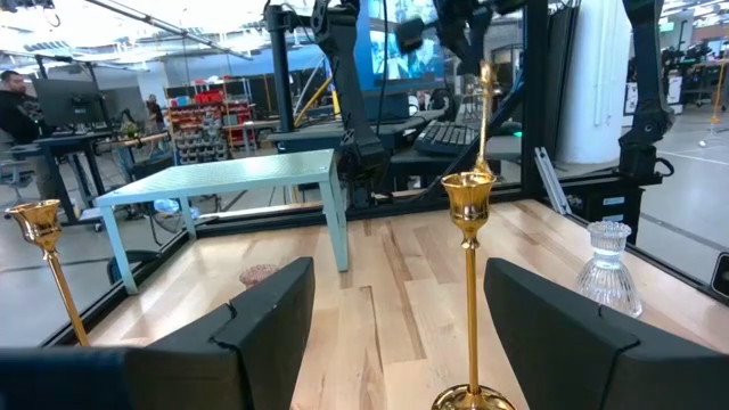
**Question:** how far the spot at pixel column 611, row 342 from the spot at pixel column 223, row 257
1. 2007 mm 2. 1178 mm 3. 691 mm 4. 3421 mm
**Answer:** 3

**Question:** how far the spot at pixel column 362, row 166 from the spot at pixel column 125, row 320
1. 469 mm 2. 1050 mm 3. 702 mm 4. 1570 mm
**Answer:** 1

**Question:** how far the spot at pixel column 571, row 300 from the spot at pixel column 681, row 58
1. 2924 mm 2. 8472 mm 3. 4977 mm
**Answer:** 3

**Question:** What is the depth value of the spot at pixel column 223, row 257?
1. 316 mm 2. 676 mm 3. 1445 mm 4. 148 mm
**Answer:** 2

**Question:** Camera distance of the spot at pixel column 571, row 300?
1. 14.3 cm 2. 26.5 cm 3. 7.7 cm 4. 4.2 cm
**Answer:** 3

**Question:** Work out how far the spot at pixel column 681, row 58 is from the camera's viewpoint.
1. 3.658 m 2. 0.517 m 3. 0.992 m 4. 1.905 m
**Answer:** 1

